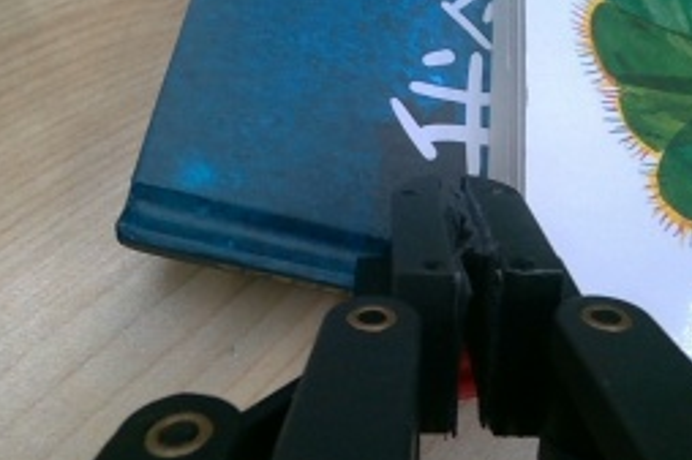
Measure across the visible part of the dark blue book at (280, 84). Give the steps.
Real size ≈ 6.6 cm
Edges: (166, 81), (490, 90)
Apparent size = √((490 − 166)² + (90 − 81)²) = 324 px
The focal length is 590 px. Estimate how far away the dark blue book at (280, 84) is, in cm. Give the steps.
Distance = focal length × real size / apparent size = 590 × 6.6 / 324 = 12.0 cm
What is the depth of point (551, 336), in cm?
7.3
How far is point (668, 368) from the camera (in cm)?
6.2
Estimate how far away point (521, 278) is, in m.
0.074
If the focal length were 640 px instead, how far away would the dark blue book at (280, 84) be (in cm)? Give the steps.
Distance = focal length × real size / apparent size = 640 × 6.6 / 324 = 13.0 cm
